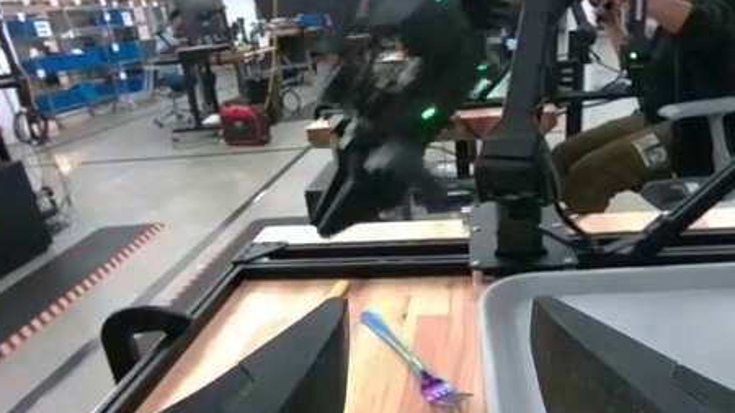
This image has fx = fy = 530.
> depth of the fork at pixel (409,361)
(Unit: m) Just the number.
0.51
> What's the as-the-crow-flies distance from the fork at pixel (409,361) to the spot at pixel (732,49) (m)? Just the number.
1.84
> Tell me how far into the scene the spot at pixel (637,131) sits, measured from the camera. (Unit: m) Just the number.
1.96
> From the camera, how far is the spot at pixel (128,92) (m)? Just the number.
5.51
